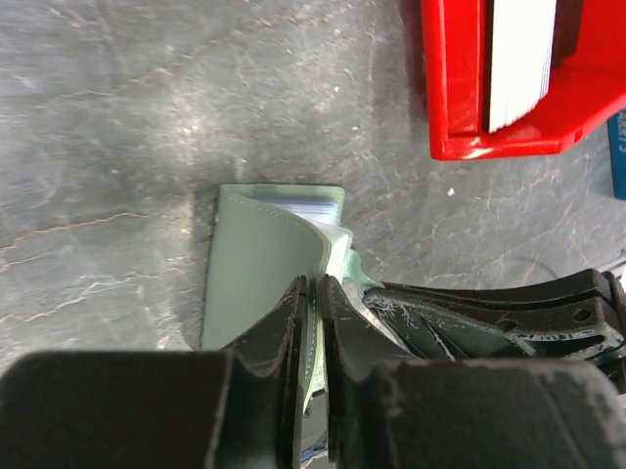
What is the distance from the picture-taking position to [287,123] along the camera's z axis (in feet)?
0.643

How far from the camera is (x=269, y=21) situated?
0.562 ft

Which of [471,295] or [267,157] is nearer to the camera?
[267,157]

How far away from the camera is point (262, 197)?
20.4 cm

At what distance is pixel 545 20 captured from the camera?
19.5 centimetres

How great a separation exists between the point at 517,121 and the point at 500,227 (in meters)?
0.157

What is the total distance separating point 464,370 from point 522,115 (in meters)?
0.229

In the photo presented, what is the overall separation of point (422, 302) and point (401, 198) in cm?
8.0

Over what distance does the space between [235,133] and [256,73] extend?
0.029m

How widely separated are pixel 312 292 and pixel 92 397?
117 mm

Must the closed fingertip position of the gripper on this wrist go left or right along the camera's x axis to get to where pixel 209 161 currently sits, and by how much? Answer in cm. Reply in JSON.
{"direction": "left", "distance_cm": 5.0}

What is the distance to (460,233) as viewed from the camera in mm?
323

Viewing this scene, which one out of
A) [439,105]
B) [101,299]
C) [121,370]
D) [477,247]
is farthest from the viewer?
[477,247]

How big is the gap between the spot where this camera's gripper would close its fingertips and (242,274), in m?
0.050

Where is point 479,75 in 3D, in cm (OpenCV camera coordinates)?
(8.3, -8.3, 19.7)

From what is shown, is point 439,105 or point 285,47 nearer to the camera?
point 285,47

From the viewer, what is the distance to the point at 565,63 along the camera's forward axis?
0.993 feet

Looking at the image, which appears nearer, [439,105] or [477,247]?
[439,105]

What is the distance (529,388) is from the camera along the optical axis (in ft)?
0.104

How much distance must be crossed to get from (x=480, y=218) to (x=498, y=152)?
129 millimetres

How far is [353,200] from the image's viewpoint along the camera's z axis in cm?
24.1

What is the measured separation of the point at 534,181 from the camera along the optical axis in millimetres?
361

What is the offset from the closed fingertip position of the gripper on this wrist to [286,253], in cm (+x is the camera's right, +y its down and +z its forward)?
(-1.2, -1.2, 1.5)

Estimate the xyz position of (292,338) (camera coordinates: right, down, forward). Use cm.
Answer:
(-0.6, 2.5, 9.4)

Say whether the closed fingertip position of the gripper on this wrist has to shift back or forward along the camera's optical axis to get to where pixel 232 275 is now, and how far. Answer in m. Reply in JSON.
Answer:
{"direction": "forward", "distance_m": 0.041}

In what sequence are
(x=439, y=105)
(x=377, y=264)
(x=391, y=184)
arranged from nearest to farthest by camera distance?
(x=439, y=105)
(x=391, y=184)
(x=377, y=264)

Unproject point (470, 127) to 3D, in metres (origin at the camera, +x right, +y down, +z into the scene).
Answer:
(0.085, -0.060, 0.213)
